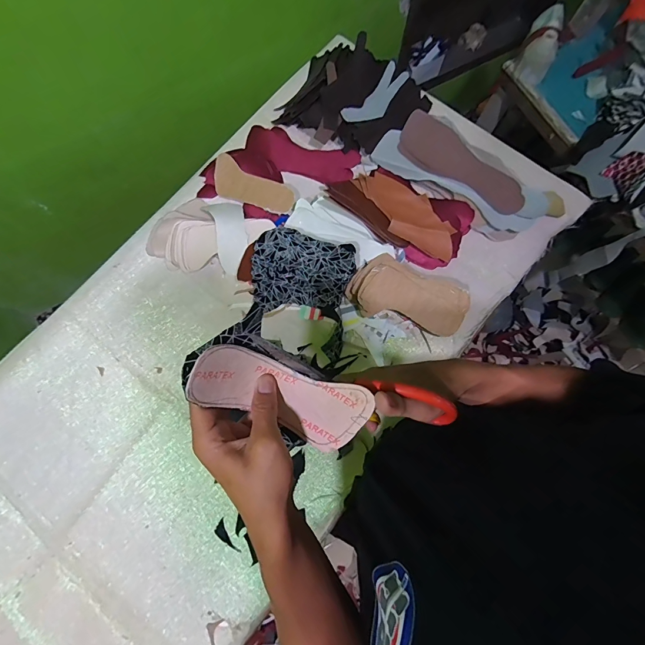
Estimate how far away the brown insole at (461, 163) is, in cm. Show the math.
Endpoints: (404, 125), (523, 207)
True size ≈ 26.3 cm
Size in the image = √((523 − 404)² + (207 − 125)²) = 145 px
Focal length ≈ 350 px
Depth = focal length × true size / size in the image = 350 × 26.3 / 145 = 63.5 cm
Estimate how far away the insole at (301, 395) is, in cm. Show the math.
Endpoints: (192, 368), (365, 424)
True size ≈ 15.0 cm
Size in the image = √((365 − 192)² + (424 − 368)²) = 182 px
Depth = focal length × true size / size in the image = 350 × 15.0 / 182 = 28.8 cm
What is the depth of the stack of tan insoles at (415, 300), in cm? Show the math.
Endpoints: (352, 278), (463, 321)
True size ≈ 20.3 cm
Size in the image = √((463 − 352)² + (321 − 278)²) = 119 px
Depth = focal length × true size / size in the image = 350 × 20.3 / 119 = 59.7 cm
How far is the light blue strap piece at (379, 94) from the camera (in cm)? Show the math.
Endpoints: (351, 122), (403, 71)
True size ≈ 13.5 cm
Size in the image = √((403 − 351)² + (122 − 71)²) = 73 px
Depth = focal length × true size / size in the image = 350 × 13.5 / 73 = 64.7 cm
